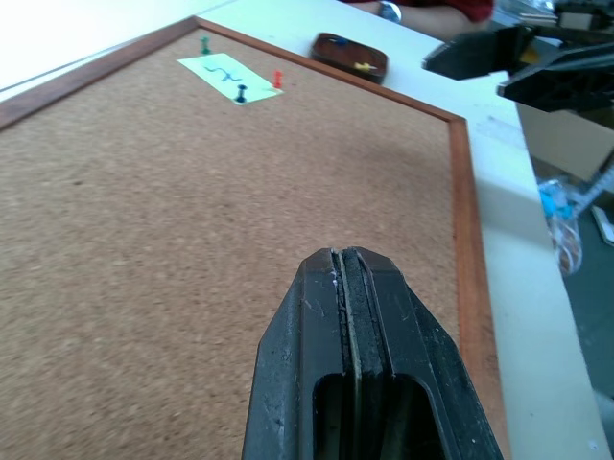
Between the point at [413, 266] and the point at [33, 311], the one that lies farther from the camera is the point at [413, 266].
Of the point at [209, 228] and the point at [73, 102], the one sitting further away is the point at [73, 102].
The camera depth at the point at [251, 97] is 30.5 cm.
